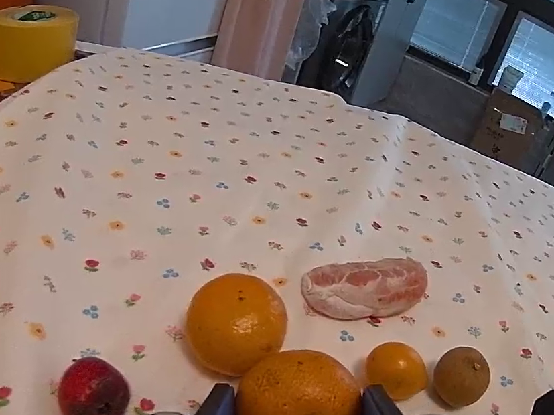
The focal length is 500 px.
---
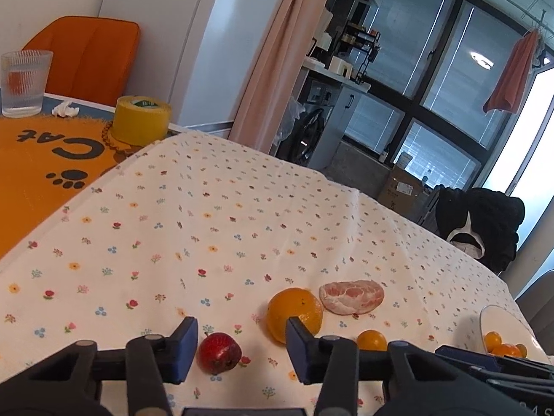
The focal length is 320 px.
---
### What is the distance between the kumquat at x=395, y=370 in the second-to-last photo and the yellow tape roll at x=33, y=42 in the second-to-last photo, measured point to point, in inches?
14.2

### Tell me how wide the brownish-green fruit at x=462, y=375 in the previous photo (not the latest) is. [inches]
1.1

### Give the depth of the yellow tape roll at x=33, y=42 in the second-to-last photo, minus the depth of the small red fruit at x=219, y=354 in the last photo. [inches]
6.2

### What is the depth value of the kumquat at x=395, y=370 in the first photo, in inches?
7.9

